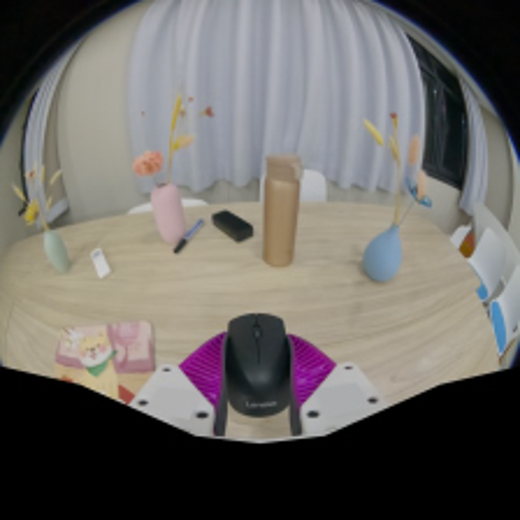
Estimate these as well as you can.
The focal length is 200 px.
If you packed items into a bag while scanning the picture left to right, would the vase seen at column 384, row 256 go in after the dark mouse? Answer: Yes
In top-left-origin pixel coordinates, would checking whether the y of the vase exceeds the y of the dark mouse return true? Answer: No
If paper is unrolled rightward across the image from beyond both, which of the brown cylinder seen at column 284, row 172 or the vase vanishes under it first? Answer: The brown cylinder
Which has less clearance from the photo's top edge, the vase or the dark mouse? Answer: The vase
